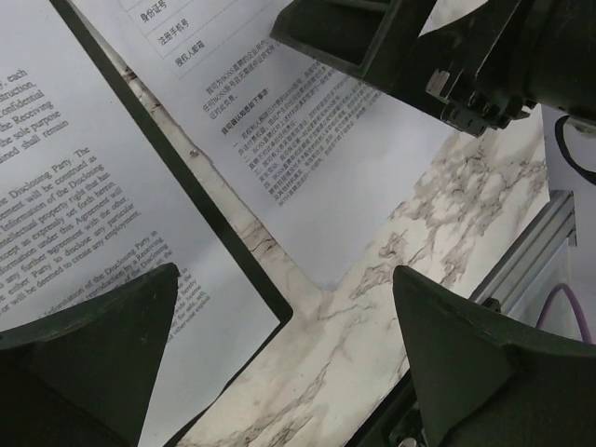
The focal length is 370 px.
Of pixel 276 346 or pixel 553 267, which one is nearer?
pixel 276 346

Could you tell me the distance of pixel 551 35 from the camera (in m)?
0.120

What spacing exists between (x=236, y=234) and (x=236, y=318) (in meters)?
0.050

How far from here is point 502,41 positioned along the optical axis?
4.83 inches

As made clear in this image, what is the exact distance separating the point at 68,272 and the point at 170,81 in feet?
0.327

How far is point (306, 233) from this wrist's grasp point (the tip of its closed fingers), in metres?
0.092

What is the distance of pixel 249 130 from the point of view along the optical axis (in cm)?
20.3

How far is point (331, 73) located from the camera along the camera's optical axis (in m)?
0.230

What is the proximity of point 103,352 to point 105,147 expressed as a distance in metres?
0.103

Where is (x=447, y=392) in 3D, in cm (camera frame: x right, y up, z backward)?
(3.9, -4.3, -9.5)

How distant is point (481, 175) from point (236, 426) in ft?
1.020

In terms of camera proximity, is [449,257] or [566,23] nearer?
[566,23]

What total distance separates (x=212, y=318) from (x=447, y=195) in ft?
0.765

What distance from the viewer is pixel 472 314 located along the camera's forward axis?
0.303 ft

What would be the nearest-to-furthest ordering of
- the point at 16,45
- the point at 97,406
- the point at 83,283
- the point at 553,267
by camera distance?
the point at 97,406, the point at 16,45, the point at 83,283, the point at 553,267

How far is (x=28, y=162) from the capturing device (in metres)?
0.146

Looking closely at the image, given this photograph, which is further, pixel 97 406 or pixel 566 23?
pixel 566 23

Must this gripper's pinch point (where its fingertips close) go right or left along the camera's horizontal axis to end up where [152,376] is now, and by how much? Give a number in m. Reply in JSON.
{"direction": "left", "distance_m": 0.044}

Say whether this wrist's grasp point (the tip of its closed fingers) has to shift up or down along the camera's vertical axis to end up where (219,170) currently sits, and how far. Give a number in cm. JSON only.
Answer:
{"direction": "up", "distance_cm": 5.0}

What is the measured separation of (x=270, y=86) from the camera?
0.206 m

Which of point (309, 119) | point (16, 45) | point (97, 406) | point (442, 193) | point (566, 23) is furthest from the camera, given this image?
point (442, 193)

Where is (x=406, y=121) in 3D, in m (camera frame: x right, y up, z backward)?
(0.081, 0.082, -0.280)

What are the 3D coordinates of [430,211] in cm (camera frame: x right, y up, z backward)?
(11.3, 1.4, -31.8)

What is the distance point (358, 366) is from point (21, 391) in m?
0.259

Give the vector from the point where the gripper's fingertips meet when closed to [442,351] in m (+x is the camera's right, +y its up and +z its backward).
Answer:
(0.045, -0.014, 0.051)

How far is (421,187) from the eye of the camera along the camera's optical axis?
0.304 metres

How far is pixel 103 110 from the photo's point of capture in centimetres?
15.9
